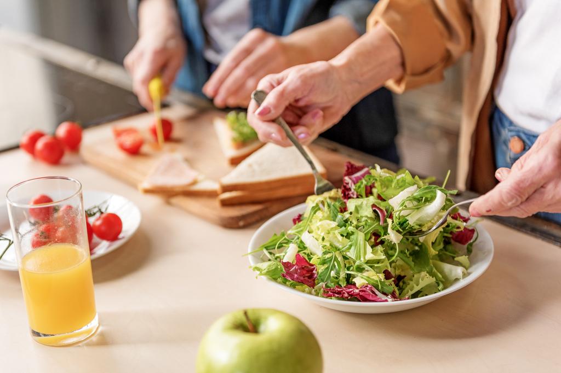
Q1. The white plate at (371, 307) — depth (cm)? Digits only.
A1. 88.6

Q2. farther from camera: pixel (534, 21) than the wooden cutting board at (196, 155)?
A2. no

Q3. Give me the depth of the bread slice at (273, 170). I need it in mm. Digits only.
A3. 1187

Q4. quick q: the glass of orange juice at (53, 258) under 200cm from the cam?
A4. yes

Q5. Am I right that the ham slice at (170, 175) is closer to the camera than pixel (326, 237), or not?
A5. no

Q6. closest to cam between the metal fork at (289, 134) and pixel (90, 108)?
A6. metal fork at (289, 134)

